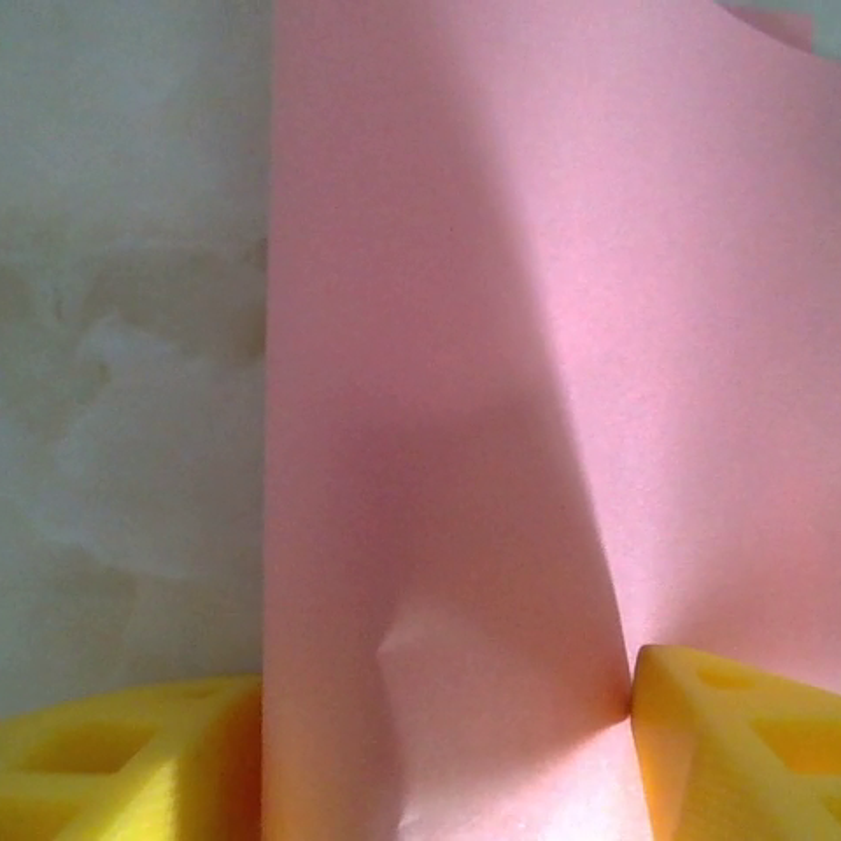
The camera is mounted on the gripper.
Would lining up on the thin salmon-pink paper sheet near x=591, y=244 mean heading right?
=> yes
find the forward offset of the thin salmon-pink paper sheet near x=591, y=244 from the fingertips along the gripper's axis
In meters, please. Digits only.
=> 0.023
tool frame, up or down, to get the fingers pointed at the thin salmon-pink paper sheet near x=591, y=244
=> up
